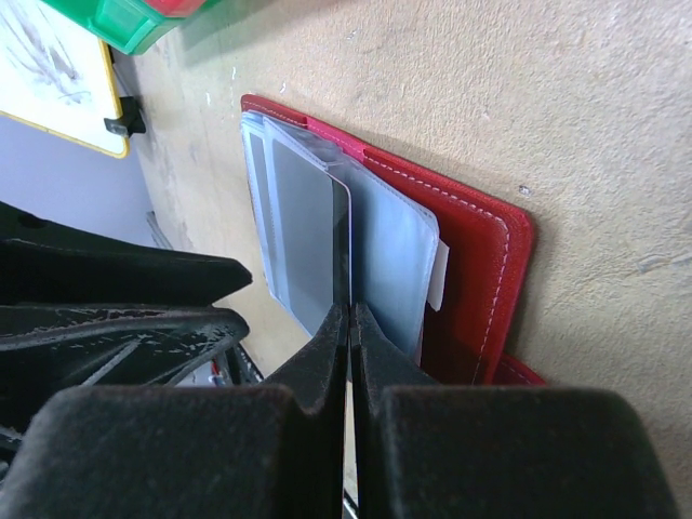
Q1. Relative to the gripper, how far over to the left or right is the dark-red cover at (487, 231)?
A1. 3.3 cm right

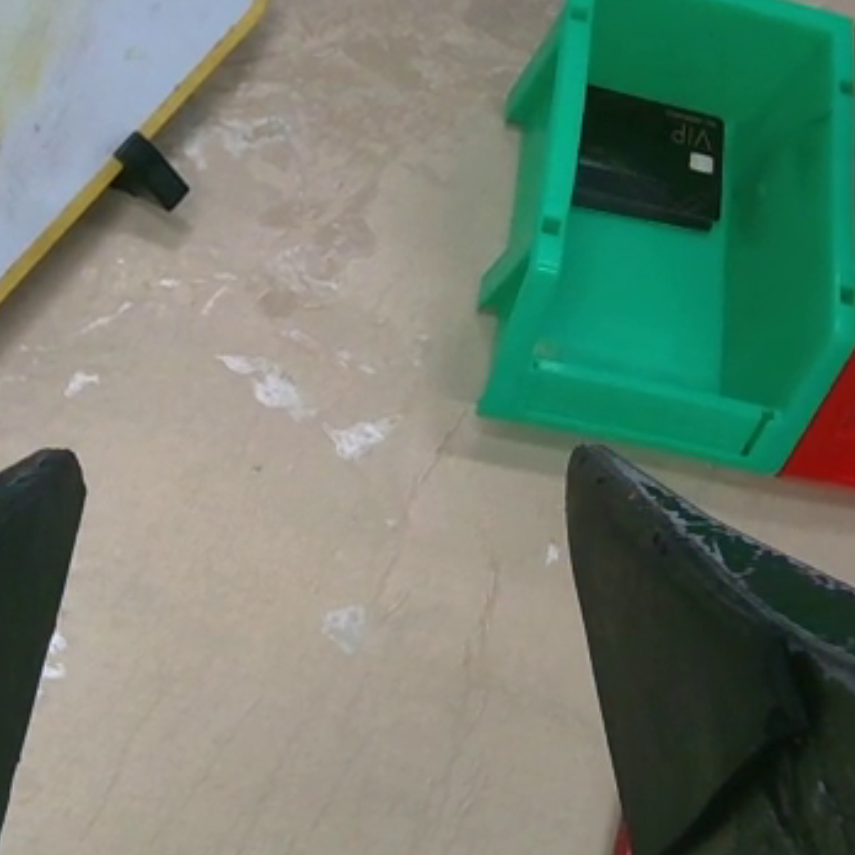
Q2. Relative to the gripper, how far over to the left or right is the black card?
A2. 13.3 cm right

